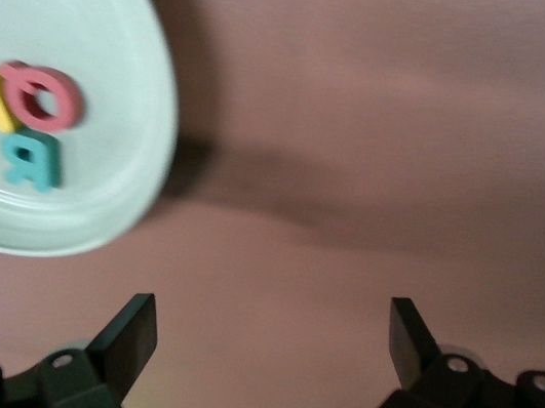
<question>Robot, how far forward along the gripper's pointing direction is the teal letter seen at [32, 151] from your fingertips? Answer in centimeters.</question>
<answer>4.5 cm</answer>
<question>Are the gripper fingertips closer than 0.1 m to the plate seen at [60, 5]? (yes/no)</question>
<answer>no</answer>
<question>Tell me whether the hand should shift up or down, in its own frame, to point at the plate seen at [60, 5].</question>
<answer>up</answer>
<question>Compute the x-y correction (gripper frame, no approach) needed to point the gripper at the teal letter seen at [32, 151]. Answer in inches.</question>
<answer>left: 5.0 in and up: 2.6 in</answer>
